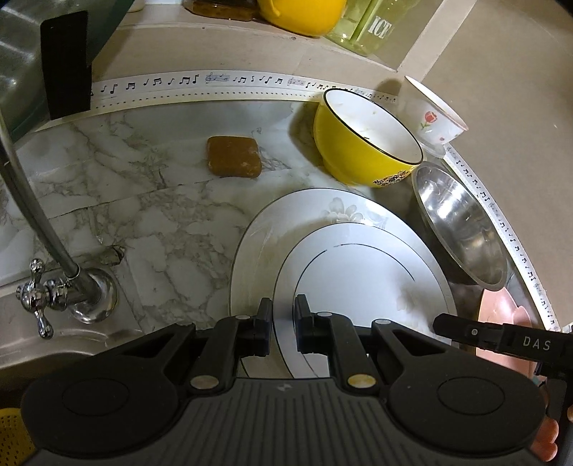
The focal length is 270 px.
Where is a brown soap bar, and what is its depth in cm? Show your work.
Location: (233, 156)
Endpoints: (206, 155), (260, 158)
Size in the image = √((260 − 206)² + (158 − 155)²) = 54 px
Actual size ≈ 5.1 cm
Distance from the camera = focal length × actual size ÷ size in the image = 270 × 5.1 ÷ 54 = 25.5 cm
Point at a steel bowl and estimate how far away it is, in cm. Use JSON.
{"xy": [462, 226], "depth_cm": 31.8}
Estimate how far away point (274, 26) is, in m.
0.207
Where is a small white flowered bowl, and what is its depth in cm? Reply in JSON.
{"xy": [435, 115], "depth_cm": 26.2}
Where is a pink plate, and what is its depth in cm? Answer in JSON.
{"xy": [501, 308], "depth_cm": 27.3}
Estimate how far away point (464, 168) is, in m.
0.344
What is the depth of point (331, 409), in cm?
5.1
